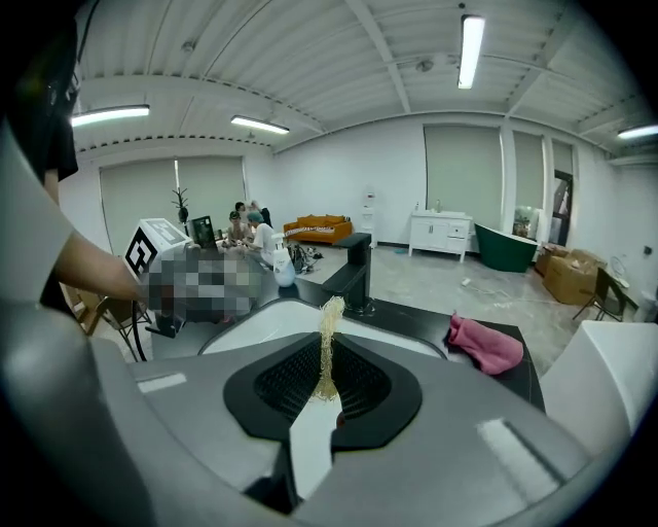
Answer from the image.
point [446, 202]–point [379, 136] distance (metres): 1.89
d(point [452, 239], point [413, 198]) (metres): 1.11
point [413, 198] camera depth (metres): 2.77
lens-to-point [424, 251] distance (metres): 2.85
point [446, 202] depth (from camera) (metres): 2.48
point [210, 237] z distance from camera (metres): 2.86
